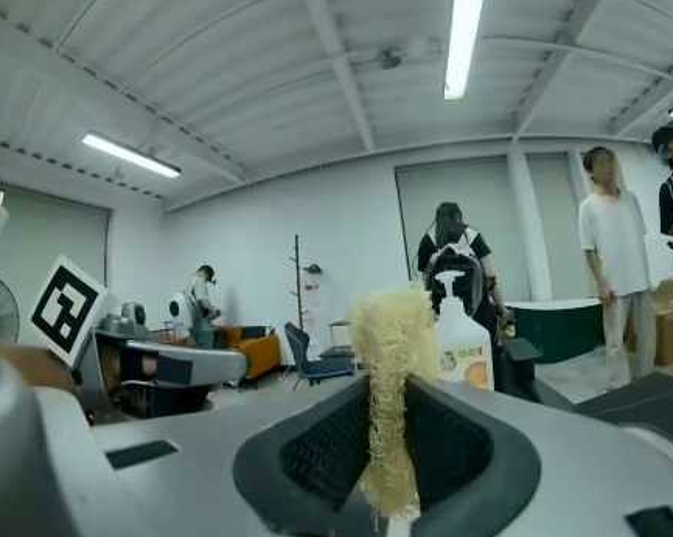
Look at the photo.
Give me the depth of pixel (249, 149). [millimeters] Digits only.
3016
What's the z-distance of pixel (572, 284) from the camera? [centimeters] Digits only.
211.9
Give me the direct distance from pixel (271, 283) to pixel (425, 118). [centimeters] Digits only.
295.3
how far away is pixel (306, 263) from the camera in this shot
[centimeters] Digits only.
320.6
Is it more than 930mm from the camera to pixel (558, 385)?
yes
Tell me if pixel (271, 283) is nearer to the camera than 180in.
yes
